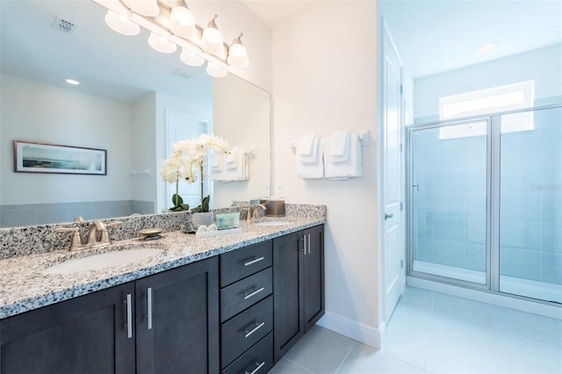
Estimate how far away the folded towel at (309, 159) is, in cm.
183.7
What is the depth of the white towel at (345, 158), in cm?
169.2
